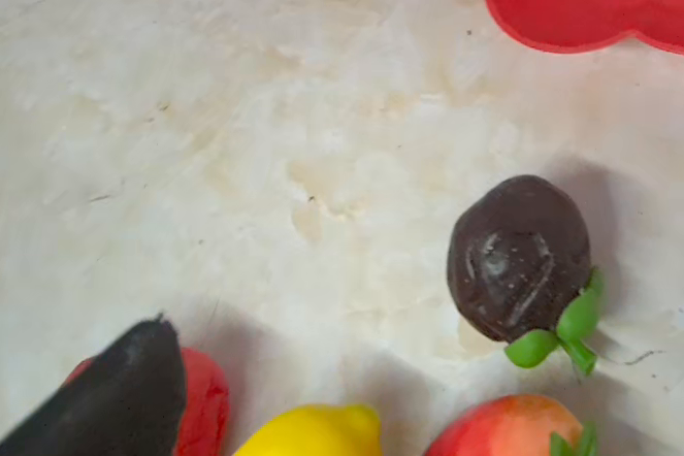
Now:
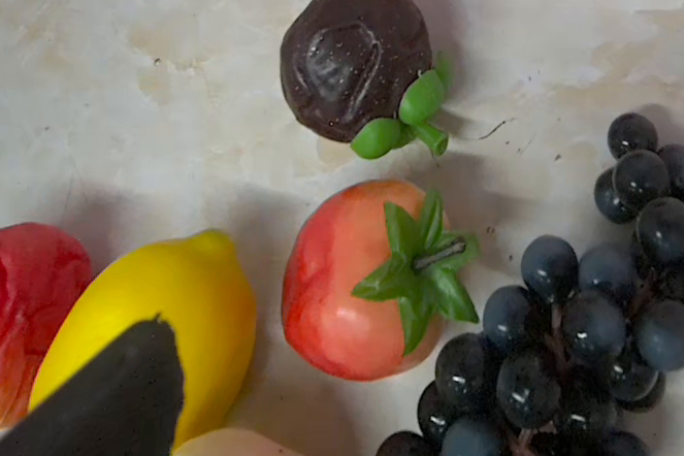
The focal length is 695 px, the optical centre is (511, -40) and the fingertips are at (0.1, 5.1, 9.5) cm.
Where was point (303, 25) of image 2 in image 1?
[479, 217]
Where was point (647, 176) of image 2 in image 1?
out of view
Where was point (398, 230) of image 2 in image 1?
out of view
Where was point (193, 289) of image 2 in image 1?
out of view
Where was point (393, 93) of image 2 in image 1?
[555, 306]
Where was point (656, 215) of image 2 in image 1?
out of view
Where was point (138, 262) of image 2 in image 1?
[293, 426]
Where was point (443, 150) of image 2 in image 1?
[590, 369]
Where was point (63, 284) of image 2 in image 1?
[209, 418]
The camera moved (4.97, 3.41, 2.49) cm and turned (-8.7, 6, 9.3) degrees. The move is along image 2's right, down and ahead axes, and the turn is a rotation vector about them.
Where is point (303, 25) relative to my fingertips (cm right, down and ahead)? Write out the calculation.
In image 1: (479, 217)
Lens distortion: small
Corrected for the turn = (479, 217) rotated by (8.7, -6, -9.3) degrees = (441, 112)
Disparity in x = 441 − 303 = 138 px
Pixels from centre = 441 − 511 = -70 px
Depth = (focal length × move right − pixels from centre × move ahead) / disparity = (695 × 4.97 − (-70) × 2.49) / 138 = (3454.15 − (-174.3)) / 138 = 3628.45 / 138 = 26.3 cm
Right of the camera ≈ -7.8 cm
Down from the camera ≈ 2.3 cm
From the fingertips = (right, down, depth) − fingertips = (-7.8, 2.3, 26.3) − (0.1, 5.1, 9.5) = (-7.9, -2.8, 16.8) cm
Between the fingers? no
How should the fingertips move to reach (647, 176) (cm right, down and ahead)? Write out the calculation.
In image 1: out of view, so can't triangulate
Estimated depth ≈ 22.9 cm
Right of the camera ≈ 4.5 cm
Down from the camera ≈ 6.7 cm
From the fingertips = (right, down, depth) − fingertips = (4.5, 6.7, 22.9) − (0.1, 5.1, 9.5) = (4.4, 1.6, 13.4) cm
Between the fingers? no
